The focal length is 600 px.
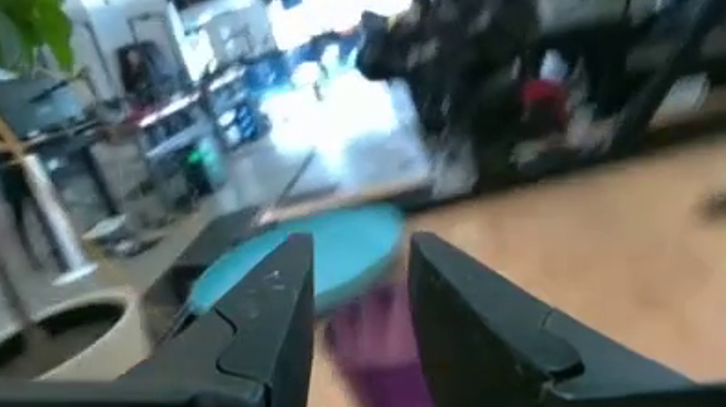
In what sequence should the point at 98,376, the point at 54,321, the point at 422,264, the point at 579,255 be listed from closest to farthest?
the point at 422,264 < the point at 98,376 < the point at 54,321 < the point at 579,255

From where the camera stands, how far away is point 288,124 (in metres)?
5.594

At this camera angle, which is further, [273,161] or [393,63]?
[273,161]

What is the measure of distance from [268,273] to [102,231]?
4801 millimetres

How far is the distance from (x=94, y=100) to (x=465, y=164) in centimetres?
434.5

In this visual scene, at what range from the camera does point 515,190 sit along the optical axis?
740 mm

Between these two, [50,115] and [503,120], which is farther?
[50,115]

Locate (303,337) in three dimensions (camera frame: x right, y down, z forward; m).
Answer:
(-0.009, 0.019, 0.087)

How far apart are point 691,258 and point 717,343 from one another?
111mm

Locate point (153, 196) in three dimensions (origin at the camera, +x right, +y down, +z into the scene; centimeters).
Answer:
(-173.7, -5.9, 481.6)

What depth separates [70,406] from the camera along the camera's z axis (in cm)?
3.4

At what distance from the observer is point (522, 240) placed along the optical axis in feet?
2.008

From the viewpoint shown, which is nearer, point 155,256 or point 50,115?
point 155,256

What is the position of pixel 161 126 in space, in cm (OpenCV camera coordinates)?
(-174.4, -66.6, 498.5)

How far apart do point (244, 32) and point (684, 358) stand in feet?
17.767

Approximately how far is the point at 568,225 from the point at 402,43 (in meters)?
0.246

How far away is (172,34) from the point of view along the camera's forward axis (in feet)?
17.192

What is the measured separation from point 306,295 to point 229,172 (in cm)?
542.5

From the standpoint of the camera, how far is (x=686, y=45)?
668 mm

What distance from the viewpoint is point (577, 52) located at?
96.4 centimetres

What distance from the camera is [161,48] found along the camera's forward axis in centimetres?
515.0

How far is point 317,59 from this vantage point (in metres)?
5.401

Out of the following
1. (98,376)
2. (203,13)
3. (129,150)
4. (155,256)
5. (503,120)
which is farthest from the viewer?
(203,13)
